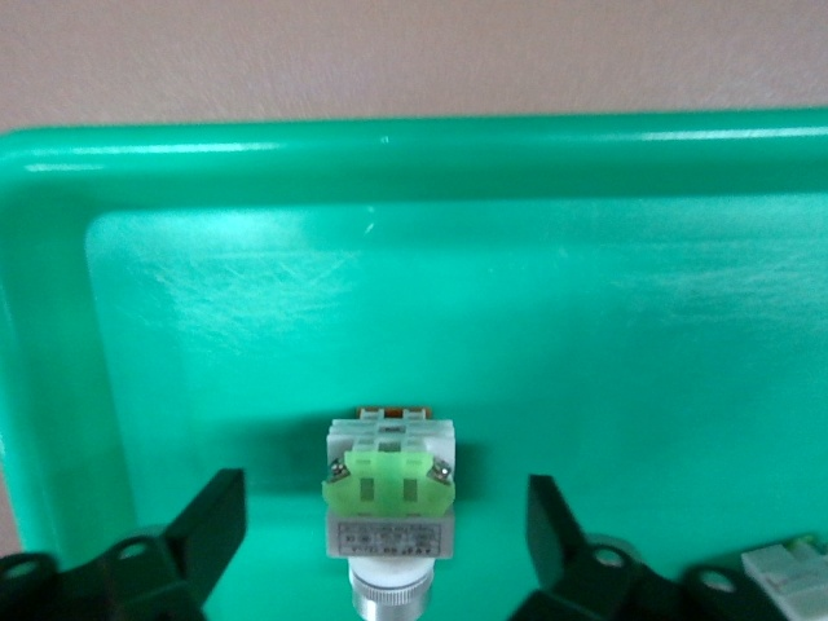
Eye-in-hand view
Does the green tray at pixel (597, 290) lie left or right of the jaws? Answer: Pretty sure it's right.
